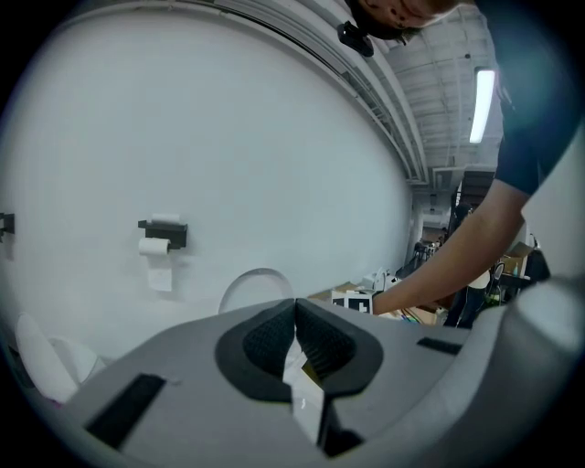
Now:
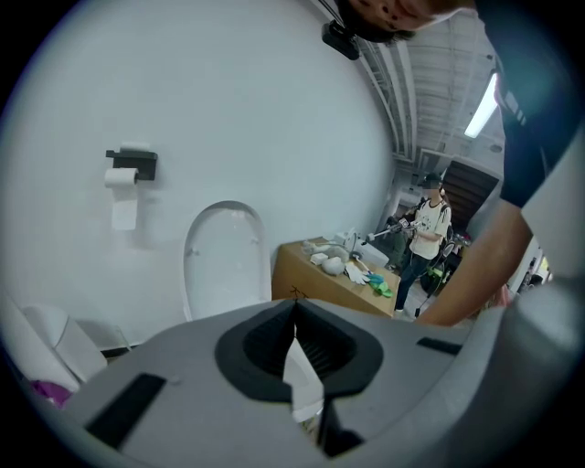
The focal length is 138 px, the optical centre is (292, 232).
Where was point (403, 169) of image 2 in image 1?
[420, 192]
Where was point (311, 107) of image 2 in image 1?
[322, 160]
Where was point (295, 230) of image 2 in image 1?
[322, 280]
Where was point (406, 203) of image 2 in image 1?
[430, 224]
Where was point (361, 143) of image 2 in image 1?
[374, 180]
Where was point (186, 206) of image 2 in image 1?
[217, 268]
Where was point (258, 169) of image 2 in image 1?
[281, 228]
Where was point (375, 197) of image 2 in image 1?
[397, 228]
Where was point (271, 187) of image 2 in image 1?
[294, 243]
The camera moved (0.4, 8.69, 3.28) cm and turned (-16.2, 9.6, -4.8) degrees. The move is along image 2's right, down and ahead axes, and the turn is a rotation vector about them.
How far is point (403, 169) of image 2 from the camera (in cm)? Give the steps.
Same point in image 1: (420, 192)
Lens distortion: too large to triangulate
Depth by eye ≈ 346.4 cm
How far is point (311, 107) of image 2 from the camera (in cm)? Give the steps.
Same point in image 1: (322, 160)
Lens distortion: too large to triangulate
Depth by eye ≈ 72.2 cm
